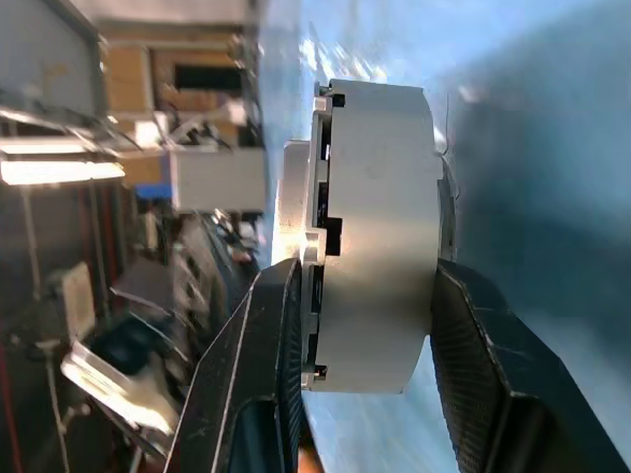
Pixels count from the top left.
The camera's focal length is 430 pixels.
[request] How far is point <448, 357> from where the picture was taken? I need it in inches. Digits only.
[reply] 3.1
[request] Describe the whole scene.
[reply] Two black gripper fingers hold a smooth silvery-grey object with a notched side, next to a shiny blue surface. The view is tilted, and the blurry background has bright lights, pale boxy shapes and assorted equipment.
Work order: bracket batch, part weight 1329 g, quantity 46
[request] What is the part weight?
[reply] 1329 g
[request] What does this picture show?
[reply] A black two-fingered gripper holds a silvery-grey part with notches along one edge, in a cluttered workspace.
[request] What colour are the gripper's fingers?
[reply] Black
[request] Which object lies further away from the lens, point <536, 174> or point <282, 431>?
[reply] point <536, 174>
[request] depth of the point at <292, 194>
I need it in inches. Digits only.
[reply] 4.1
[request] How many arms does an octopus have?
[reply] Eight
